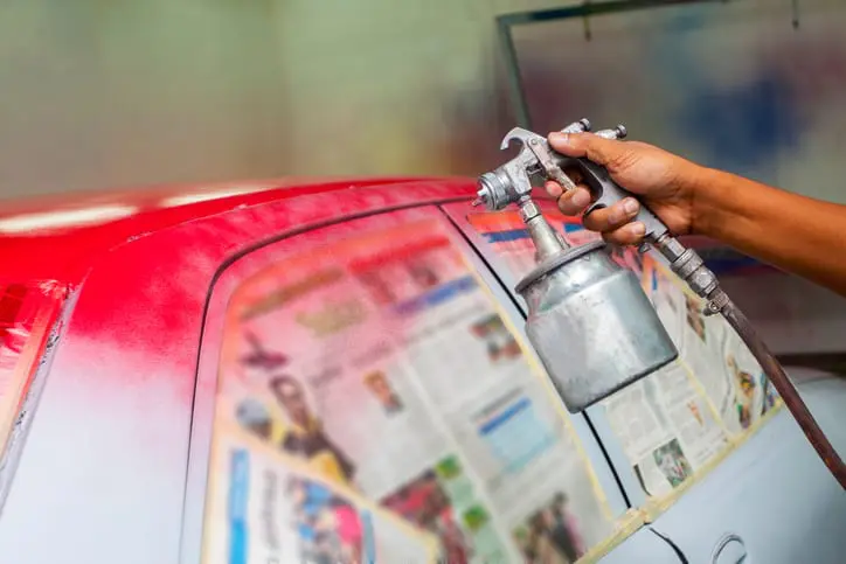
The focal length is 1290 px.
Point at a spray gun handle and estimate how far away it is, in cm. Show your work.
Pixel: (614, 195)
Opposite edges: (571, 162), (663, 234)
Size in pixels = sqrt((663 - 571)^2 + (234 - 162)^2) = 117 px
Actual size: about 9.8 cm
Depth = focal length * actual size / size in pixels = 1290 * 9.8 / 117 = 108.1 cm
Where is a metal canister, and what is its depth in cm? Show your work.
Pixel: (591, 325)
Opposite edges: (553, 255), (625, 385)
Size in pixels = sqrt((625 - 553)^2 + (385 - 255)^2) = 149 px
Actual size: about 11.2 cm
Depth = focal length * actual size / size in pixels = 1290 * 11.2 / 149 = 97.0 cm
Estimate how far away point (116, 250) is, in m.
0.912
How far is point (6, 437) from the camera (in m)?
0.813
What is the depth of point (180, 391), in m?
0.863
